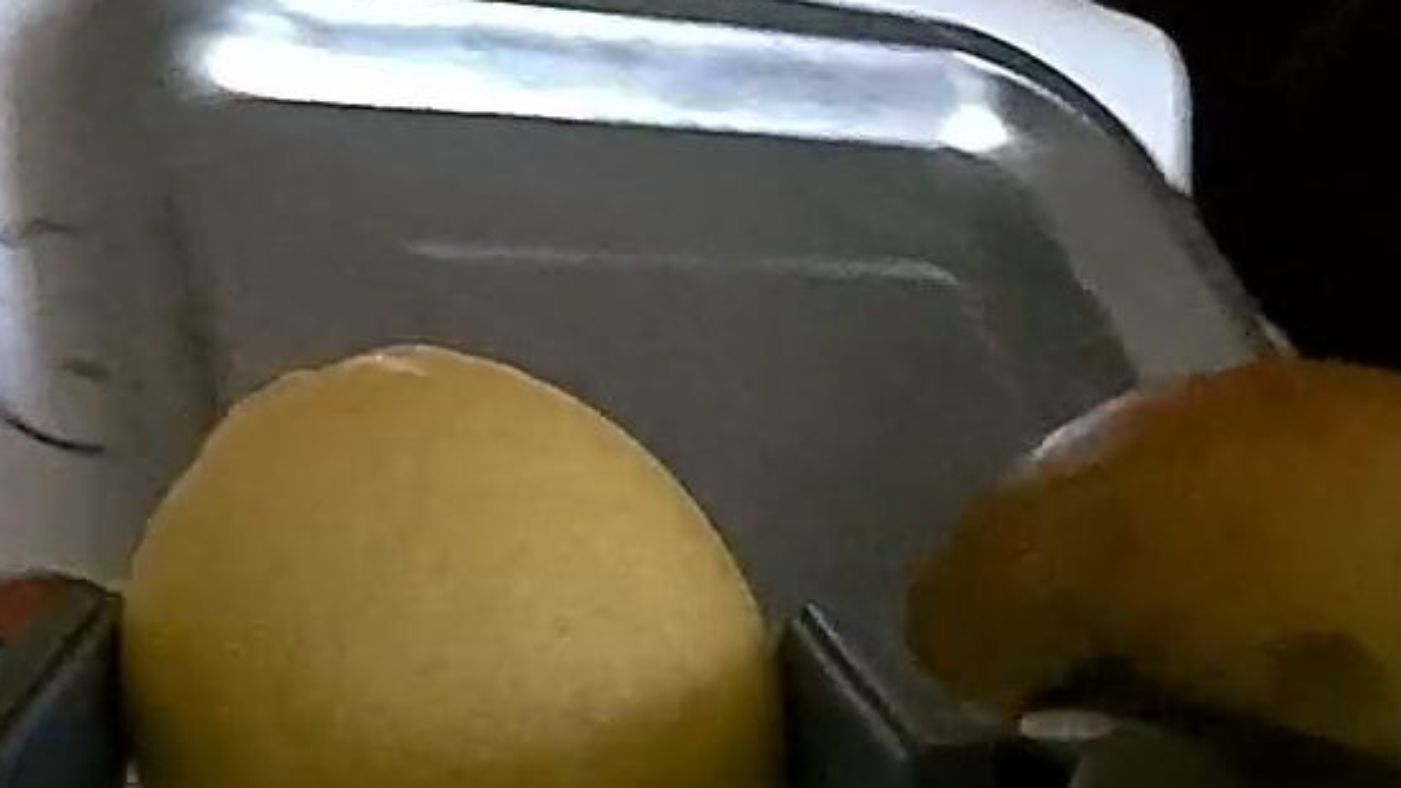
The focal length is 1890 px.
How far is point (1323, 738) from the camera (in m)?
0.151
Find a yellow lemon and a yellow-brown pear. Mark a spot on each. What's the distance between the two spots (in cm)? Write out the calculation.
Yellow lemon: pixel (433, 685), depth ≈ 13.5 cm
Yellow-brown pear: pixel (1272, 560), depth ≈ 15.7 cm
Gap in the image plane ≈ 7.6 cm
Depth gap = 15.7 - 13.5 = 2.2 cm
Total distance = √(gap in the image plane² + depth gap²) = √(7.6² + 2.2²) = 7.9 cm
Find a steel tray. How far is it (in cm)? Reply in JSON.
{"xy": [687, 176], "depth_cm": 31.1}
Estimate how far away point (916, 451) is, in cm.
28.0
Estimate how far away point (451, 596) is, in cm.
13.9
